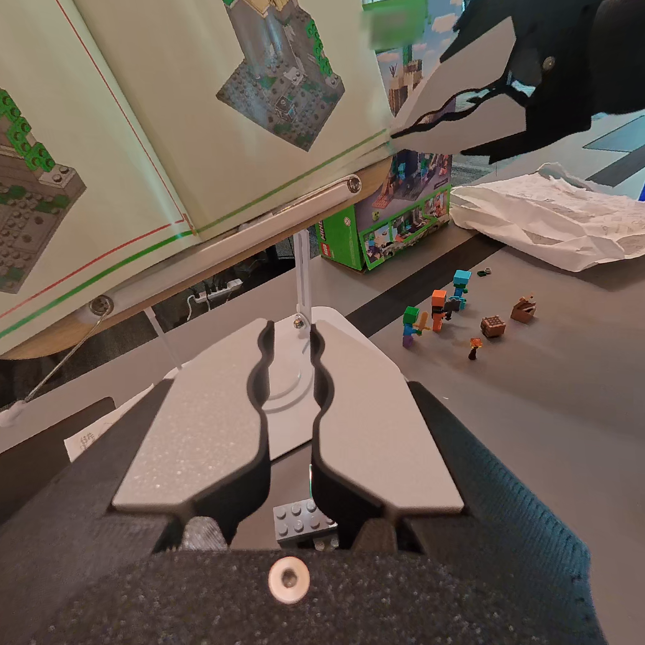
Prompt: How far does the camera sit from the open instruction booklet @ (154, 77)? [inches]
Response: 7.5 in

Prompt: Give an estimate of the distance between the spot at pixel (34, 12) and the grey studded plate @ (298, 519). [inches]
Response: 10.6 in

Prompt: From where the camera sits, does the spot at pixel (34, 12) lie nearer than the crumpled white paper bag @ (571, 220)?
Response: yes

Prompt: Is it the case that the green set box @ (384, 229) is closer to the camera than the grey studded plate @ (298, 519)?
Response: no

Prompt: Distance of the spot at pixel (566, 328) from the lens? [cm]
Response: 35.9 cm

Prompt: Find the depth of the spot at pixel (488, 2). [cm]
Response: 21.8 cm

